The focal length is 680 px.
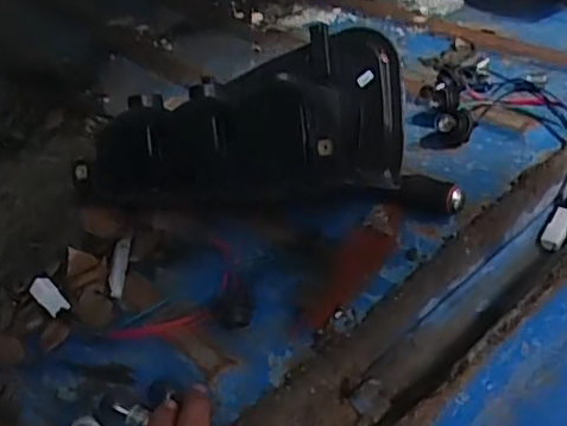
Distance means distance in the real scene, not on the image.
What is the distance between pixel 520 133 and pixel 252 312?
1.044 ft

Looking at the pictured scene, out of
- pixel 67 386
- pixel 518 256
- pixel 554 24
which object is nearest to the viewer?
pixel 67 386

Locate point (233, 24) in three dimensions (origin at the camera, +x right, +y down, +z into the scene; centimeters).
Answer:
(-7.5, -28.4, 103.2)

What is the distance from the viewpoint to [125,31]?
3.326 ft

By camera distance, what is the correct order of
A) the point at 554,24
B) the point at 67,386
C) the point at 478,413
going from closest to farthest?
the point at 478,413 < the point at 67,386 < the point at 554,24

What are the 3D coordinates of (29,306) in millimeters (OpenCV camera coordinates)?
(-225, 82, 595)

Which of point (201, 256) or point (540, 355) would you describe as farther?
point (201, 256)

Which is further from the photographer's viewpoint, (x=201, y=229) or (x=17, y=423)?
(x=201, y=229)

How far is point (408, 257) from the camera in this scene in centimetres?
57.4

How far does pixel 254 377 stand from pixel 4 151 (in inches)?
20.19

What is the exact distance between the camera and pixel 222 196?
61.3 centimetres

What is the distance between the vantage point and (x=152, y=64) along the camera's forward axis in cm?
97.0

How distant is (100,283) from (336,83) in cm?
29.1

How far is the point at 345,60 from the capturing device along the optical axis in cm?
66.8

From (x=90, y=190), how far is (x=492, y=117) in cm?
40.7

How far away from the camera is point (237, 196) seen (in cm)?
60.9

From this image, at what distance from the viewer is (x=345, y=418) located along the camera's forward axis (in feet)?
1.592

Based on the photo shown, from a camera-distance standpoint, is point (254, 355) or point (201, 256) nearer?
point (254, 355)

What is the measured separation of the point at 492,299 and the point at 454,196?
9.2 centimetres

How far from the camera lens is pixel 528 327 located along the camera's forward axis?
51.7 cm

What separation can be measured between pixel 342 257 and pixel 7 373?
0.289 m

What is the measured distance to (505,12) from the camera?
860 millimetres

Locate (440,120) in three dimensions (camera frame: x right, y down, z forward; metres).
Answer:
(0.152, -0.089, 0.664)
